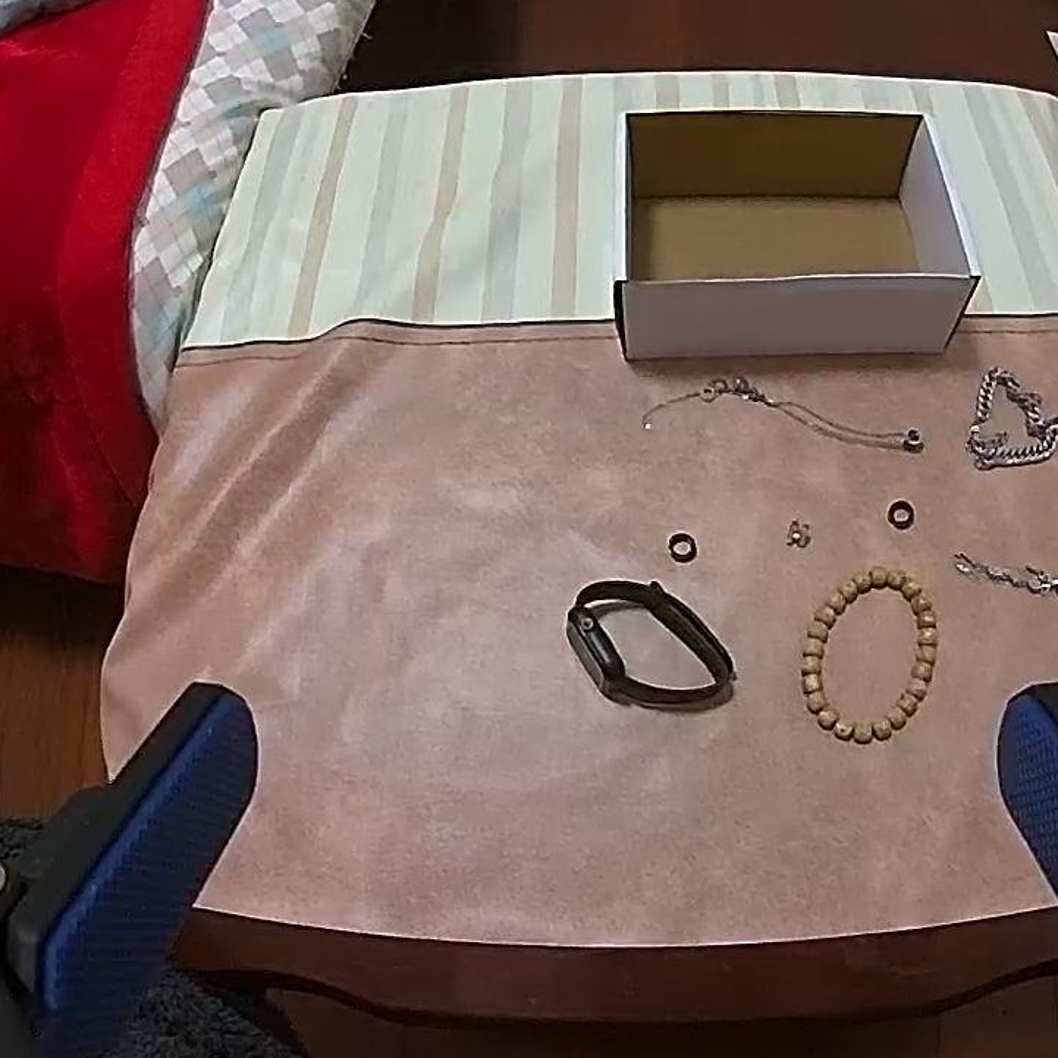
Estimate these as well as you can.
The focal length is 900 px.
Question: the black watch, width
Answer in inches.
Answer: 3 inches

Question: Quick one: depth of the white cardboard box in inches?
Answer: 21 inches

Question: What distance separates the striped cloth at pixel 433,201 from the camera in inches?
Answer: 22 inches

